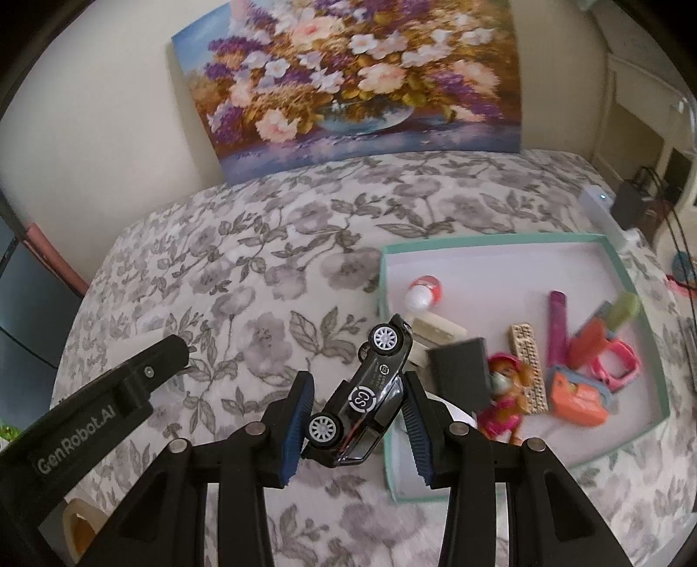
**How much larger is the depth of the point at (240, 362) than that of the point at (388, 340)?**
About 6.2in.

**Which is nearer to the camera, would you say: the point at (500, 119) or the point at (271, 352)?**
The point at (271, 352).

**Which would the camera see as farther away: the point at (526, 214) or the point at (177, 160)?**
The point at (177, 160).

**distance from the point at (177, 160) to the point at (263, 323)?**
About 21.9in.

